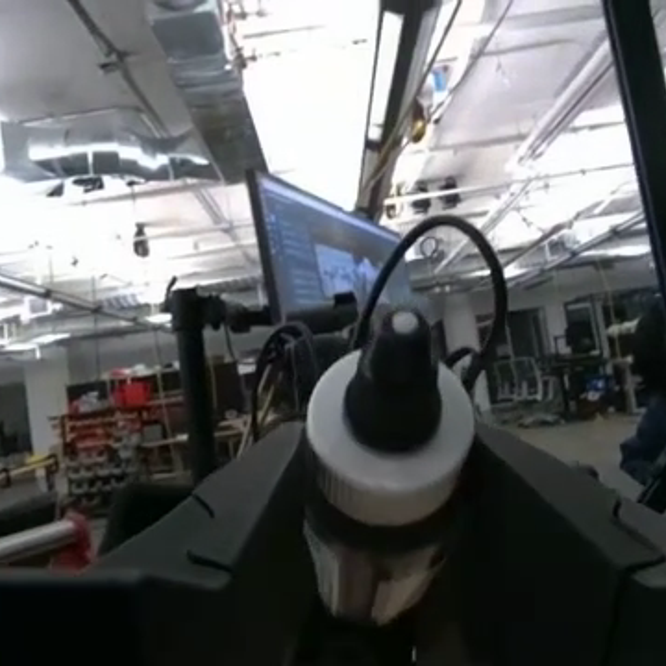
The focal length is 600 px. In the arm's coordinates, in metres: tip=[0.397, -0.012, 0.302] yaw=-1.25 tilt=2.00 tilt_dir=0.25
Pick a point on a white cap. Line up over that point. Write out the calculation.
White cap: pixel (387, 483)
Where the gripper would land: (404, 539)
Error right in the picture ≈ -0.002 m
Error up in the picture ≈ -0.012 m, ignoring height (the point only appears above the landing spot because of the viewpoint)
Picture right, in the arm's axes = (cos(yaw), sin(yaw)) = (cos(-1.25), sin(-1.25)) = (0.315, -0.949)
Picture up, in the arm's axes = (-sin(yaw), cos(yaw)) = (0.949, 0.315)
Move = error right × picture right + error up × picture up = -0.002 × (0.315, -0.949) + (-0.012) × (0.949, 0.315) = (-0.012, -0.002) m
New position = tip + move = (0.397, -0.012) + (-0.012, -0.002) = (0.385, -0.014) m
Length of the move = √((-0.012)² + (-0.002)²) = 0.012 m
Lined up already (within 0.02 m)? 0.012 < 0.02, so yes
